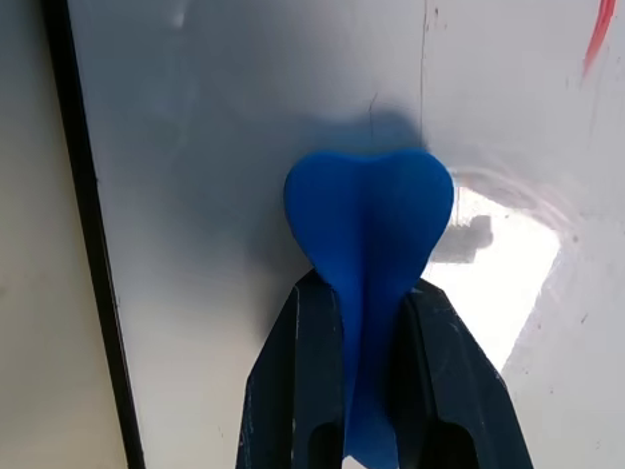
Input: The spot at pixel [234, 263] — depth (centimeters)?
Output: 13.3cm
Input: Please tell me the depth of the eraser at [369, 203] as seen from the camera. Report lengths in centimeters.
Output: 10.9cm
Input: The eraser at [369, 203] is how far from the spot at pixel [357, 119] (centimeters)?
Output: 2.2cm
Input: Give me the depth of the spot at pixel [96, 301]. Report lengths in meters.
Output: 0.134m
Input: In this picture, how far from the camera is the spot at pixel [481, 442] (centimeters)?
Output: 7.5cm
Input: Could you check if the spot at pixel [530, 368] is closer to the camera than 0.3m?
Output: Yes
